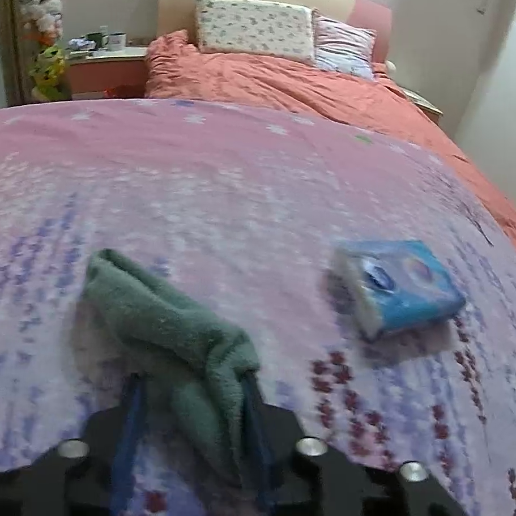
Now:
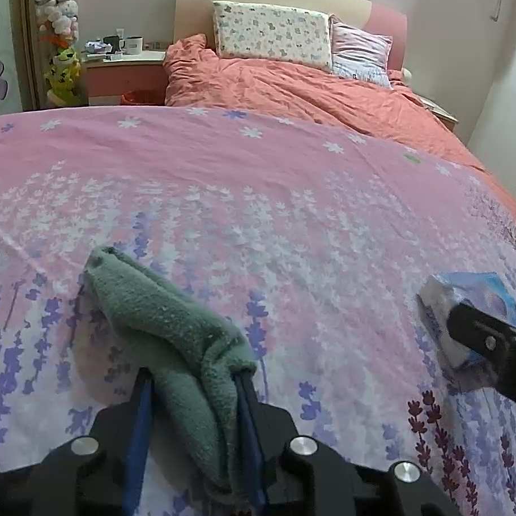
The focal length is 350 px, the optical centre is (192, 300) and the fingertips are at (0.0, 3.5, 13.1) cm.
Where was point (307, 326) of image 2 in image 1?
[206, 285]
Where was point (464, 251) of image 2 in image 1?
[405, 223]
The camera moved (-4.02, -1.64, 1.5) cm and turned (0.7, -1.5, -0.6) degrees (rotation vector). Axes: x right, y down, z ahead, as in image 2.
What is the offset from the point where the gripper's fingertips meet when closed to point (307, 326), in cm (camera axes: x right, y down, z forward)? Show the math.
Same point in image 1: (206, 285)
Lens distortion: small
Without the rotation = (206, 285) rotated by (-0.7, 1.5, 0.6) degrees = (215, 289)
Parallax in x = 215 - 307 = -92 px
Pixels from centre = 215 - 192 = 23 px
Depth = (focal length * move right - pixels from centre * move ahead) / parallax = (350 * (-4.02) - 23 * 1.5) / (-92) = (-1407 - 34.5) / (-92) = -1441.5 / (-92) = 15.7 cm
Right of the camera ~ 5.4 cm
Down from the camera ~ 1.2 cm
Offset = (right, down, depth) - fingertips = (5.4, 1.2, 15.7) - (0.0, 3.5, 13.1) = (5.4, -2.3, 2.6) cm
Between the fingers? no
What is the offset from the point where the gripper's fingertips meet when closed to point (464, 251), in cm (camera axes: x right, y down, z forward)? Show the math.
Same point in image 1: (405, 223)
Lens distortion: too large to triangulate
Depth by eye ~ 20.5 cm
Right of the camera ~ 20.8 cm
Down from the camera ~ -3.7 cm
Offset = (right, down, depth) - fingertips = (20.8, -3.7, 20.5) - (0.0, 3.5, 13.1) = (20.8, -7.2, 7.4) cm
Between the fingers? no
